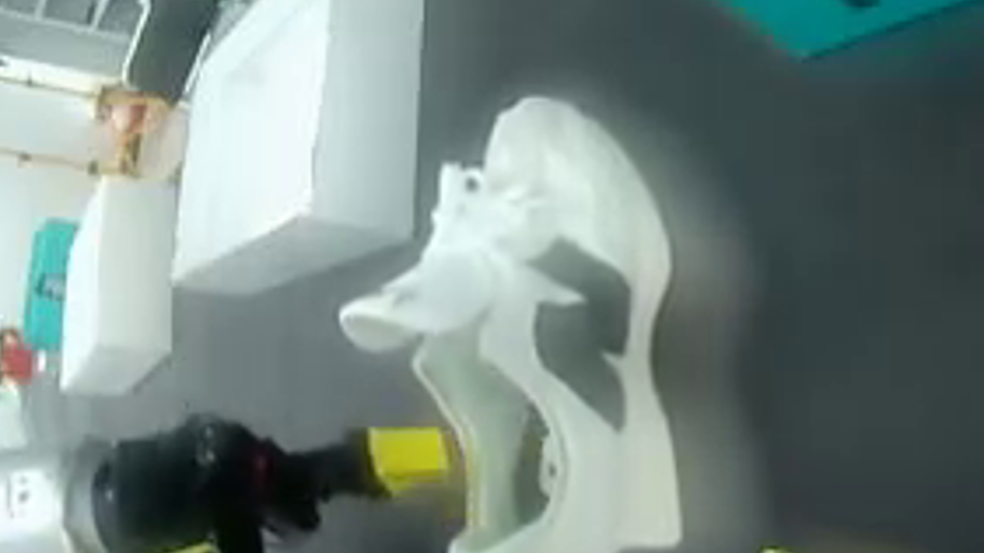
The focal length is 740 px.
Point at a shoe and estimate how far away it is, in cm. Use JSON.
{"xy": [527, 306], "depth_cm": 37.8}
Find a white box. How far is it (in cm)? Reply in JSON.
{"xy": [306, 96], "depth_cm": 59.1}
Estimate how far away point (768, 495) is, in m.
0.35
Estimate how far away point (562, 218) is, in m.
0.41
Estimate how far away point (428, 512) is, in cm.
56.1
